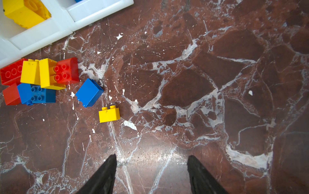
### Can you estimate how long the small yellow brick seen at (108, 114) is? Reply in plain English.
The longest visible dimension of the small yellow brick seen at (108, 114) is 3.5 centimeters.

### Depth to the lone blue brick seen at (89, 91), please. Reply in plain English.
The lone blue brick seen at (89, 91) lies at roughly 19.7 centimeters from the camera.

